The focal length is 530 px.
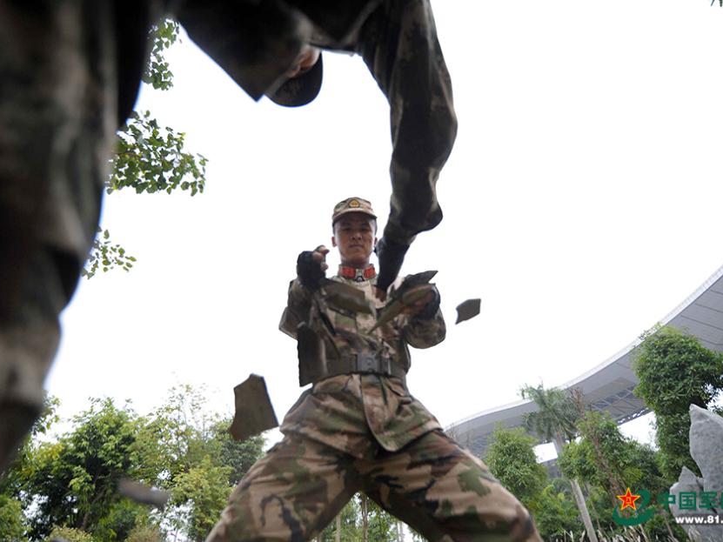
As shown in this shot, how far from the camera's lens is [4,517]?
505 inches

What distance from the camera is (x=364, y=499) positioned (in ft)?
35.0

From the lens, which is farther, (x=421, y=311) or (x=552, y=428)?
(x=552, y=428)

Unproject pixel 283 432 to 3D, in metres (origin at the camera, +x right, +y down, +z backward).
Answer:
(-0.30, 0.62, -2.02)

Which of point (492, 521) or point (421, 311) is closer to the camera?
point (492, 521)

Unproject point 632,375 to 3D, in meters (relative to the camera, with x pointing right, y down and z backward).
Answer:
(17.32, 6.65, -33.37)

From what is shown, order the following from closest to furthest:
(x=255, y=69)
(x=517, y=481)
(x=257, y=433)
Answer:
(x=255, y=69) < (x=257, y=433) < (x=517, y=481)

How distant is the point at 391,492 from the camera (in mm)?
1890

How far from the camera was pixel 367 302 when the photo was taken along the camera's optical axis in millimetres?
2109

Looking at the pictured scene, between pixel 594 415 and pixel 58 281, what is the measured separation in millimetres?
23186

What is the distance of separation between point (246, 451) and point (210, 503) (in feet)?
21.8

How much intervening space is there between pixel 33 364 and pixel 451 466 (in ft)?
5.34

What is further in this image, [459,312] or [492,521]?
[459,312]

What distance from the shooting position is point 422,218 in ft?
5.77

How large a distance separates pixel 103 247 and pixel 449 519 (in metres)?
4.87

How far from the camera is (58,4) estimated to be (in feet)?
1.41

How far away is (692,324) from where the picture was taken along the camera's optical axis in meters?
30.1

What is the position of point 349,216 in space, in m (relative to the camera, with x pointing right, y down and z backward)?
(-0.07, -0.30, -2.89)

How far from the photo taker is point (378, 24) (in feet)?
5.13

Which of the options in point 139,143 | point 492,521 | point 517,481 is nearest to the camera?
point 492,521

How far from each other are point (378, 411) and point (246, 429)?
521 millimetres

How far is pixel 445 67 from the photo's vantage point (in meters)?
1.61

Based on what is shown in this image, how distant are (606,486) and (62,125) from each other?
21458 millimetres
